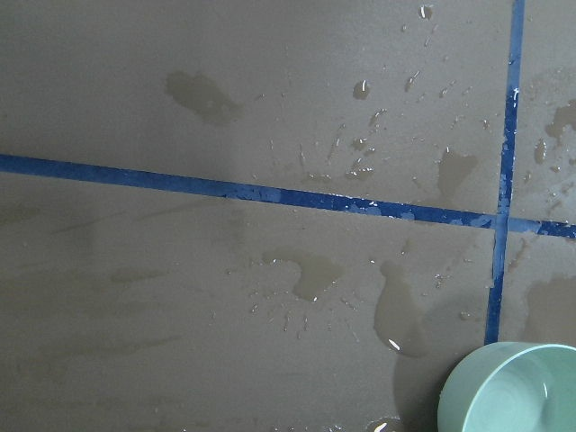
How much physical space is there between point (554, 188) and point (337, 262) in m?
0.175

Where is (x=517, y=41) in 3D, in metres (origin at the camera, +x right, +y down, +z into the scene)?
(0.166, -0.127, 0.301)

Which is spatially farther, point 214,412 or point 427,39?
point 427,39

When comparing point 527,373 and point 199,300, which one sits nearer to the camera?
point 199,300

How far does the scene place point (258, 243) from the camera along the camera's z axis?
0.264 meters

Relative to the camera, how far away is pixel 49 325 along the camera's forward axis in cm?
24.0

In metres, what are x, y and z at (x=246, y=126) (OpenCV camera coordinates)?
(-0.026, -0.058, 0.263)

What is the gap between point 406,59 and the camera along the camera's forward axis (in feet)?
0.931

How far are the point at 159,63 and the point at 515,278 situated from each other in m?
0.281

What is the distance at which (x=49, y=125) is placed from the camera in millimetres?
240

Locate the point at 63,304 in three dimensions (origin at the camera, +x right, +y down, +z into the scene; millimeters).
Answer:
(-130, 50, 242)

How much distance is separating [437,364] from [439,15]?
241 mm

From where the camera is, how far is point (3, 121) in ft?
0.771

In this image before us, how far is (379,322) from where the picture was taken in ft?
0.921

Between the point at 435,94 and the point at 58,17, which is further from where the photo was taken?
the point at 435,94

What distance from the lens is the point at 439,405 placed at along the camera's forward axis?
28.2 cm

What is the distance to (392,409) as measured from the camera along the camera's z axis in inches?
11.14

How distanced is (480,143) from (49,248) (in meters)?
0.286

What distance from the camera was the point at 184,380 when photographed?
0.839ft

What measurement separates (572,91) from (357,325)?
237mm

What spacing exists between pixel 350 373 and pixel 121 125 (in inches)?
8.37
